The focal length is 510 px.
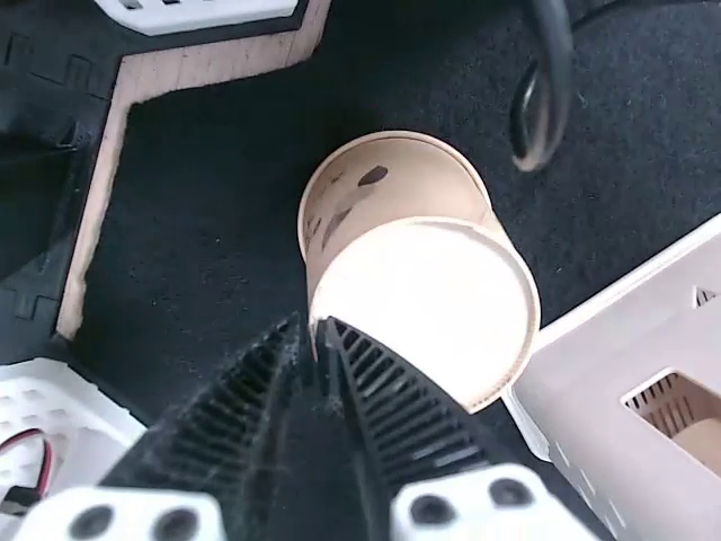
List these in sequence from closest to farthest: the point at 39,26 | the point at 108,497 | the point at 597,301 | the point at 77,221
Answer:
1. the point at 108,497
2. the point at 39,26
3. the point at 77,221
4. the point at 597,301

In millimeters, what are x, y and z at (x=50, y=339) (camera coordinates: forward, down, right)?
(194, 29, -115)

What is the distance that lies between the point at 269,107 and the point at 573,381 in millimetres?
171

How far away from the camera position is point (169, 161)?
187mm

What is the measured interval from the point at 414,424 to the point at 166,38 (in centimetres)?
14.7

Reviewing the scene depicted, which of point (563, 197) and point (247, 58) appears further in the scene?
point (563, 197)

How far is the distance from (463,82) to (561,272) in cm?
9.7

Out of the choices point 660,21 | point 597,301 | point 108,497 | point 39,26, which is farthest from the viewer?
point 597,301

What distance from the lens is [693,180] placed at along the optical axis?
23.7cm

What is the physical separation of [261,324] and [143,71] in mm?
103

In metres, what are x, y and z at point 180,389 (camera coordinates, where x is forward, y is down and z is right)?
(0.214, 0.053, -0.072)

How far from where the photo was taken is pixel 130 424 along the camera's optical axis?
21.1cm

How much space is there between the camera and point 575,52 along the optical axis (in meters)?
0.207

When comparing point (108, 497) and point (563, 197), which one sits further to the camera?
point (563, 197)

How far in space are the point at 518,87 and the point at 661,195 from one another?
90 mm

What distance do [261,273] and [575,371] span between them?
5.69 inches

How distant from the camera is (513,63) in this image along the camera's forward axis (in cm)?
20.2

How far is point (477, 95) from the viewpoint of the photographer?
202 mm

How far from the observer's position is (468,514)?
76 mm

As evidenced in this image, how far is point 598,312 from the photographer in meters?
0.247

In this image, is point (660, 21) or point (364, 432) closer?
point (364, 432)

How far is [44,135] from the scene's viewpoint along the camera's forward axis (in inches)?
6.65

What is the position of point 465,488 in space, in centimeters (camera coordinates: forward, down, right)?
(8.0, 3.5, 1.7)
